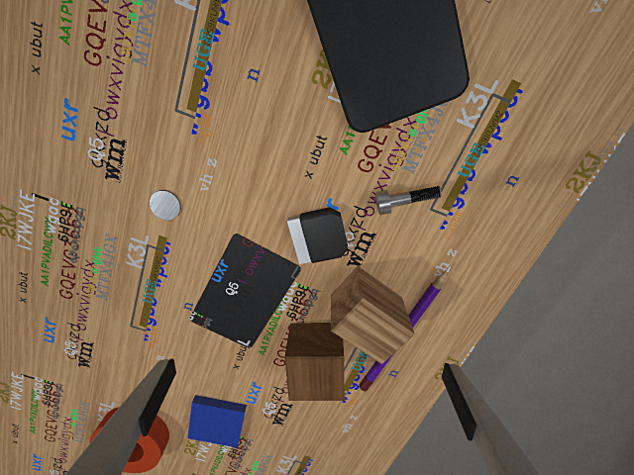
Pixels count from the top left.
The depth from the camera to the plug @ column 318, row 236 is 23 centimetres.
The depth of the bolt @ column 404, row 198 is 22 centimetres.
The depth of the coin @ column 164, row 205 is 24 centimetres.
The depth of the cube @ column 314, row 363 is 24 centimetres.
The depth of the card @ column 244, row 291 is 26 centimetres.
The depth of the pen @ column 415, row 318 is 26 centimetres.
